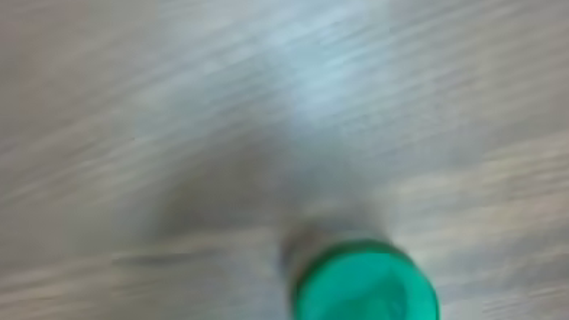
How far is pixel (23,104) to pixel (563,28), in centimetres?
32.2 cm

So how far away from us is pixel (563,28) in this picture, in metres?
0.283 m

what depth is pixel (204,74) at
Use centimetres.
27.7 cm

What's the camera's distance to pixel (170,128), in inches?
11.0 in

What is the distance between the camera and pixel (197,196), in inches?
11.1 in

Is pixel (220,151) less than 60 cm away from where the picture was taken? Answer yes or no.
yes

